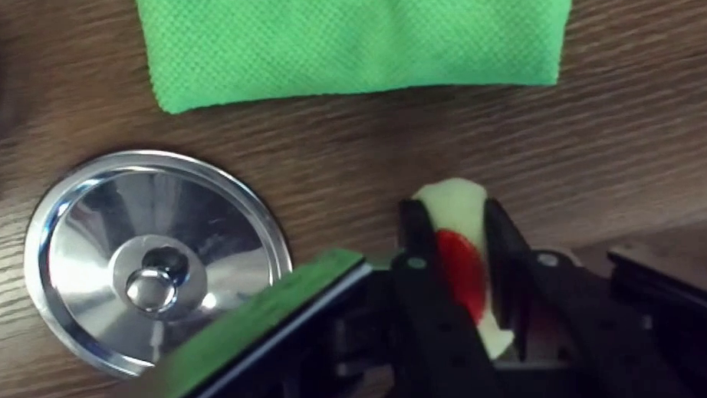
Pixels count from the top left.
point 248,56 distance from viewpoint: 15.8 cm
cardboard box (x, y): not in frame
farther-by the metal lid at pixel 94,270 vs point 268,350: 11.2 cm
